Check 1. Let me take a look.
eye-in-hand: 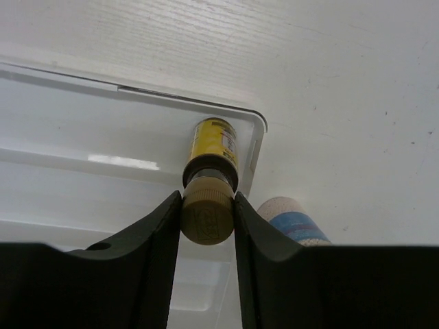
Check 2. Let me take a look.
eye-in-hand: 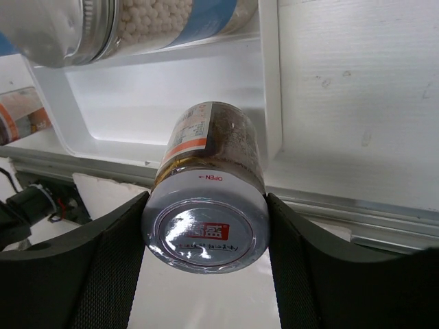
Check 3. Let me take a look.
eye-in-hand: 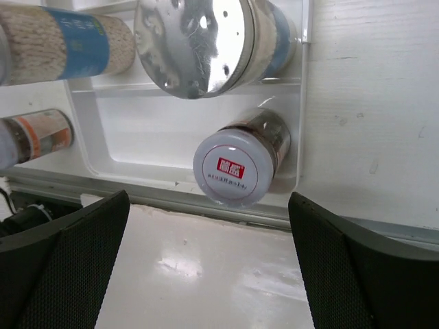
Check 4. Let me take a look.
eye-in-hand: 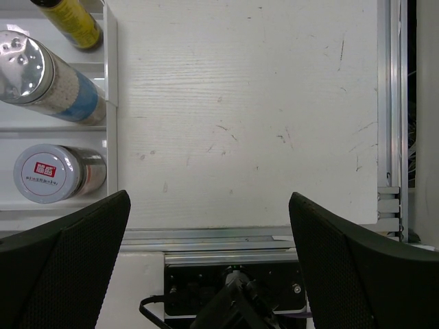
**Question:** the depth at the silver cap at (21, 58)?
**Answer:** 21.1 centimeters

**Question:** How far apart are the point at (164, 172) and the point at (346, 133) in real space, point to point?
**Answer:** 26.9 centimeters

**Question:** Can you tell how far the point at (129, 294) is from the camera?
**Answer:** 36.9 centimeters

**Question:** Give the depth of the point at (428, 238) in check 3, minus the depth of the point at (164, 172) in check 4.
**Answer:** -11.5 centimeters

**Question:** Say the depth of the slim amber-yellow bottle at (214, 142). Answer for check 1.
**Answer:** 19.3 centimeters

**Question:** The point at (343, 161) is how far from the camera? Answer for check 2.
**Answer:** 22.0 centimeters

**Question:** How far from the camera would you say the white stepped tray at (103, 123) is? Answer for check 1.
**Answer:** 25.8 centimeters

